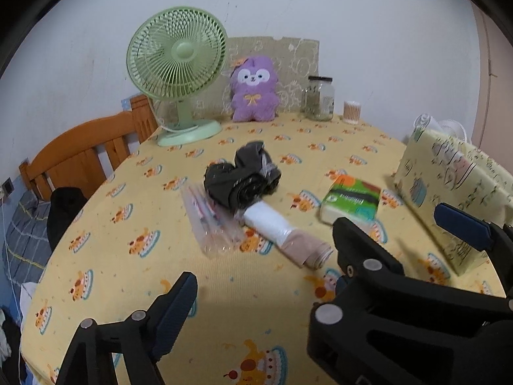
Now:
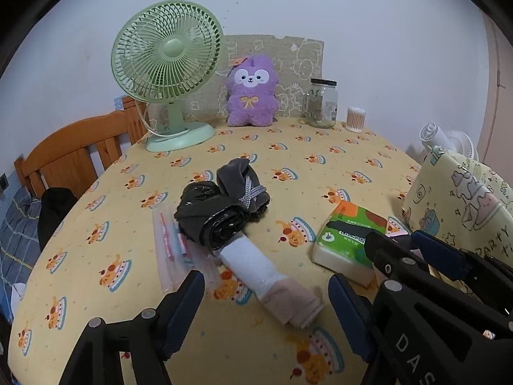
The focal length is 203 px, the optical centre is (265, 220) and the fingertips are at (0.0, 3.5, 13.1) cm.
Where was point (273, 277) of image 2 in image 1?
[289, 228]
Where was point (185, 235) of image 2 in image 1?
[214, 201]
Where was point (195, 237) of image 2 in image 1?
[224, 200]
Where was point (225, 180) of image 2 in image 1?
[244, 158]
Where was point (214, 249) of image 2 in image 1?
[240, 208]
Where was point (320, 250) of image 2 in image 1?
[325, 208]
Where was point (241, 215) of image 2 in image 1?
[261, 181]
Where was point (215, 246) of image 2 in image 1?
[241, 206]
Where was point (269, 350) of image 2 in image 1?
[291, 288]
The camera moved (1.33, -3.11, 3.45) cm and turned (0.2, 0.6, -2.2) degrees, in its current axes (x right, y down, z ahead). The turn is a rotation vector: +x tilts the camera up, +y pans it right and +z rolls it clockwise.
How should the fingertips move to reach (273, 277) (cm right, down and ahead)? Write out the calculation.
Same point in image 1: (289, 228)
Lens distortion: small
With the camera's turn undone = (289, 228) rotated by (-0.2, -0.6, 2.2) degrees = (287, 230)
Disparity in y = 230 - 277 = -47 px
Pixels from centre = 230 - 220 = 10 px
Depth = (focal length * move down - pixels from centre * move ahead) / disparity = (203 * (-3.11) - 10 * 3.45) / (-47) = (-631.33 - 34.5) / (-47) = -665.83 / (-47) = 14.2 cm
Right of the camera = (x - centre x) * depth / focal length = (273 - 265) * 14.2 / 203 = 0.6 cm
Down from the camera = (y - centre y) * depth / focal length = (277 - 220) * 14.2 / 203 = 4.0 cm
Offset = (right, down, depth) - fingertips = (0.6, 4.0, 14.2) - (0.0, 3.5, 13.1) = (0.6, 0.5, 1.1) cm
Between the fingers? maybe
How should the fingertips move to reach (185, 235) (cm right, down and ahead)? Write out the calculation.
Same point in image 1: (214, 201)
Lens distortion: small
With the camera's turn undone = (214, 201) rotated by (-0.2, -0.6, 2.2) degrees = (213, 200)
Disparity in y = 200 - 235 = -35 px
Pixels from centre = 200 - 220 = -20 px
Depth = (focal length * move down - pixels from centre * move ahead) / disparity = (203 * (-3.11) - (-20) * 3.45) / (-35) = (-631.33 - (-69)) / (-35) = -562.33 / (-35) = 16.1 cm
Right of the camera: about -6.7 cm
Down from the camera: about 1.3 cm
Offset = (right, down, depth) - fingertips = (-6.7, 1.3, 16.1) - (0.0, 3.5, 13.1) = (-6.7, -2.2, 3.0) cm
Between the fingers? no
